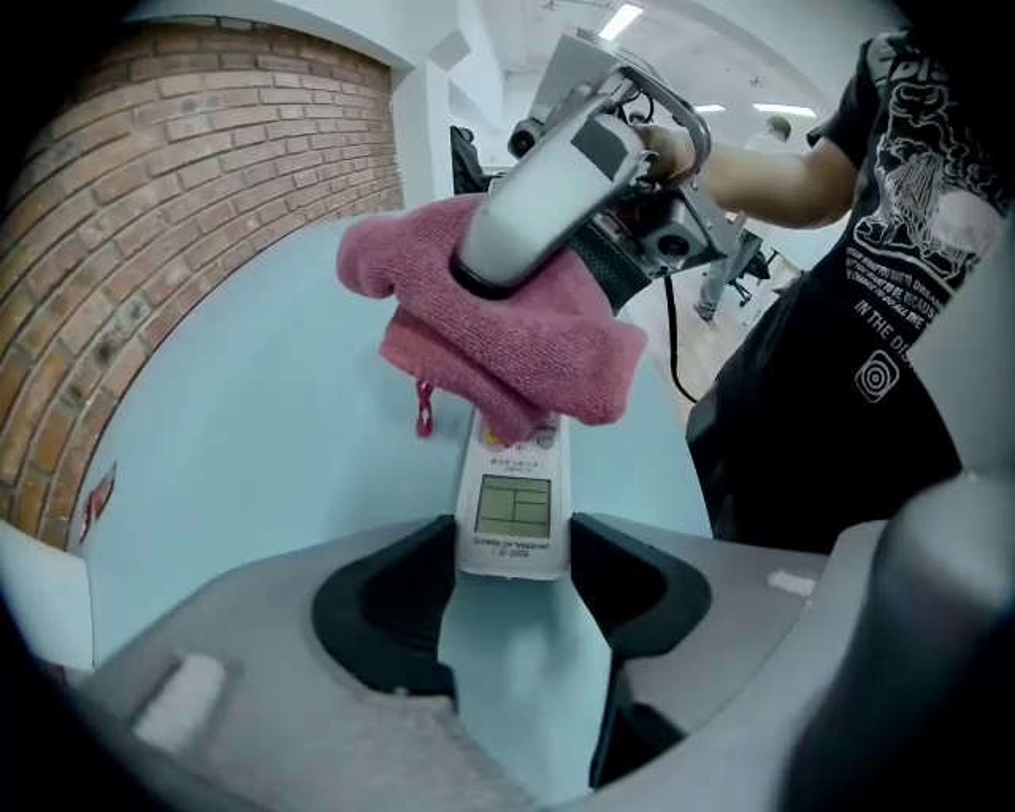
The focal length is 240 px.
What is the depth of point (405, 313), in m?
0.088
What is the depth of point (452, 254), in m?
0.079
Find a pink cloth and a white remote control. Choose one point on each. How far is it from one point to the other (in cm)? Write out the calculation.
Pink cloth: pixel (533, 354), depth ~ 8.7 cm
White remote control: pixel (513, 514), depth ~ 7.1 cm
Offset in the image plane ~ 5.4 cm
Depth offset = 8.7 - 7.1 = 1.6 cm
Total distance = sqrt(offset in the image plane**2 + depth offset**2) = sqrt(5.4**2 + 1.6**2) = 5.6 cm
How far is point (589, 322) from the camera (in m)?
0.092
